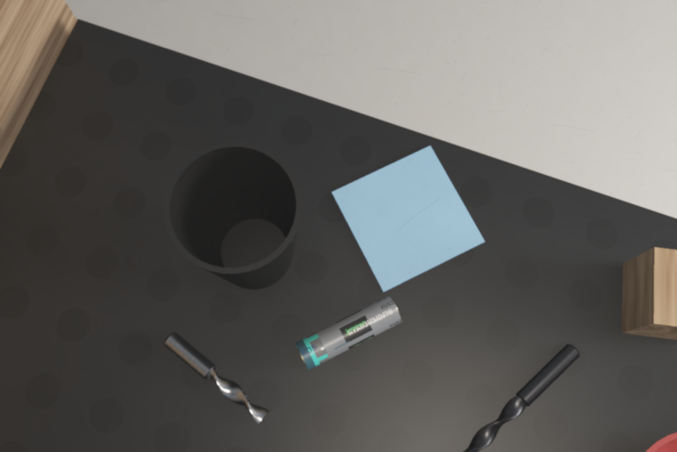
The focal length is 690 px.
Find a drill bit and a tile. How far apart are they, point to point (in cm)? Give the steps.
Drill bit: at (210, 373), depth ≈ 42.3 cm
Tile: at (407, 218), depth ≈ 45.7 cm
Gap across the image ≈ 15.5 cm
Depth gap = 45.7 − 42.3 = 3.4 cm
Distance = √(gap across the image² + depth gap²) = √(15.5² + 3.4²) = 15.9 cm
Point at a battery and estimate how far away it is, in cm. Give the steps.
Position in the image: (348, 332)
Edges: (302, 356), (397, 308)
Size in the image = √((397 − 302)² + (356 − 308)²) = 106 px
Actual size ≈ 6.5 cm
Distance = focal length × actual size ÷ size in the image = 690 × 6.5 ÷ 106 = 42.3 cm
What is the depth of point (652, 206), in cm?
137.4
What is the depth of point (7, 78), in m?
0.47
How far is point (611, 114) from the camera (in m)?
1.43
